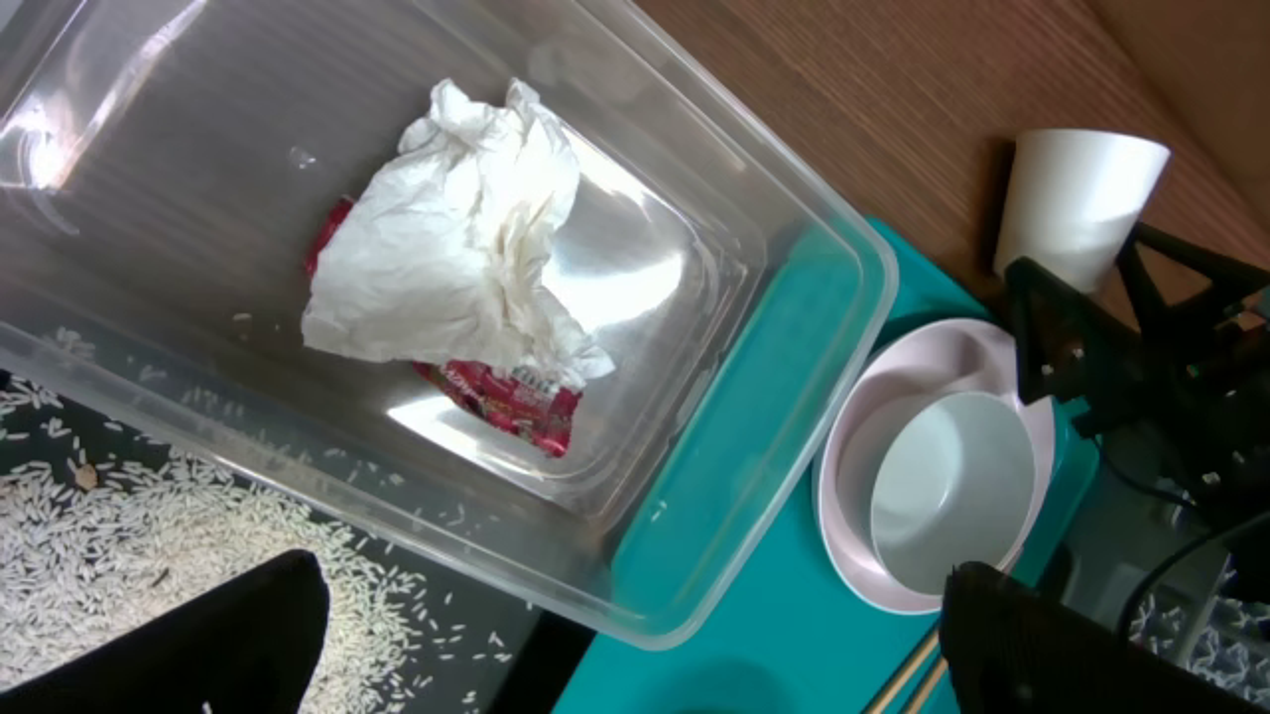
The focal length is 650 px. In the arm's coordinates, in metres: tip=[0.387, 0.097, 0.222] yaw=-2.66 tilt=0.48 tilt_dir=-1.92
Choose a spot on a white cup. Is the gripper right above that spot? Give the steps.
White cup: at (1086, 171)
Going straight down, the gripper lands at: (473, 378)
Gap right in the image ≈ 0.323 m
Gap up in the image ≈ 0.102 m
Image right, in the arm's axes = (cos(yaw), sin(yaw)) = (cos(-2.66), sin(-2.66)) = (-0.886, -0.463)
Image up, in the arm's axes = (-sin(yaw), cos(yaw)) = (0.463, -0.886)
Move = gap right × image right + gap up × image up = 0.323 × (-0.886, -0.463) + 0.102 × (0.463, -0.886) = (-0.239, -0.240) m
Goal = tip + move = (0.387, 0.097) + (-0.239, -0.240) = (0.148, -0.143) m
Length of the move = √((-0.239)² + (-0.240)²) = 0.339 m
Lined up (within 0.02 m)? 0.339 ≥ 0.02, so no
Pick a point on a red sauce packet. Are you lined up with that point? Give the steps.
Red sauce packet: at (526, 405)
Going straight down, the gripper lands at: (473, 378)
Gap right in the image ≈ 0.023 m
Gap up in the image ≈ -0.013 m
Image right, in the arm's axes = (cos(yaw), sin(yaw)) = (cos(-2.66), sin(-2.66)) = (-0.886, -0.463)
Image up, in the arm's axes = (-sin(yaw), cos(yaw)) = (0.463, -0.886)
Move = gap right × image right + gap up × image up = 0.023 × (-0.886, -0.463) + (-0.013) × (0.463, -0.886) = (-0.026, 0.001) m
Goal = tip + move = (0.387, 0.097) + (-0.026, 0.001) = (0.361, 0.098) m
Length of the move = √((-0.026)² + 0.001²) = 0.026 m
Lined up (within 0.02 m)? 0.026 ≥ 0.02, so no
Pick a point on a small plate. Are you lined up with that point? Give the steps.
Small plate: at (949, 357)
Going straight down, the gripper lands at: (473, 378)
Gap right in the image ≈ 0.289 m
Gap up in the image ≈ -0.006 m, ignoring height (the point only appears above the landing spot because of the viewpoint)
Image right, in the arm's axes = (cos(yaw), sin(yaw)) = (cos(-2.66), sin(-2.66)) = (-0.886, -0.463)
Image up, in the arm's axes = (-sin(yaw), cos(yaw)) = (0.463, -0.886)
Move = gap right × image right + gap up × image up = 0.289 × (-0.886, -0.463) + (-0.006) × (0.463, -0.886) = (-0.259, -0.128) m
Goal = tip + move = (0.387, 0.097) + (-0.259, -0.128) = (0.128, -0.031) m
Length of the move = √((-0.259)² + (-0.128)²) = 0.289 m
Lined up (within 0.02 m)? 0.289 ≥ 0.02, so no
